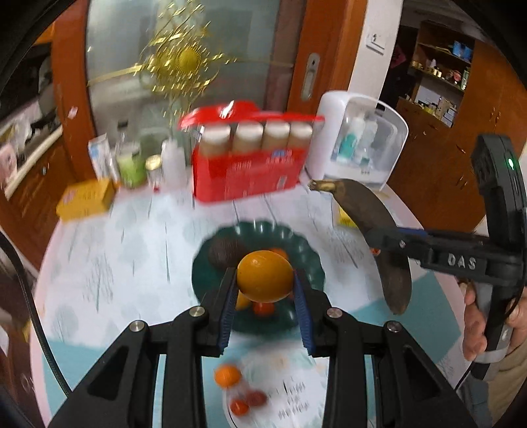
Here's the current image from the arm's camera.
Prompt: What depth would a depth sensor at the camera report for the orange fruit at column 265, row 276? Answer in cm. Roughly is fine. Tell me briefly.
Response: Looks like 10 centimeters.

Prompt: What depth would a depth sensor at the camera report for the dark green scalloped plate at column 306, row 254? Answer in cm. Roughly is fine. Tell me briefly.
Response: Looks like 39 centimeters.

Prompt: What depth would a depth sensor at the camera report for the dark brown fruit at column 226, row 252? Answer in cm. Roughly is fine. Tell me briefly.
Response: Looks like 33 centimeters.

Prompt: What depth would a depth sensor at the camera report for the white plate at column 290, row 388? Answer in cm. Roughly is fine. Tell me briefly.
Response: Looks like 23 centimeters.

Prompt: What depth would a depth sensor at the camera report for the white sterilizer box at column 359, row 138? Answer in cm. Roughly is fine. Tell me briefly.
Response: Looks like 51 centimeters.

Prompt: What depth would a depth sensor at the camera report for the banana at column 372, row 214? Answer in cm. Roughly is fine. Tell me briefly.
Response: Looks like 17 centimeters.

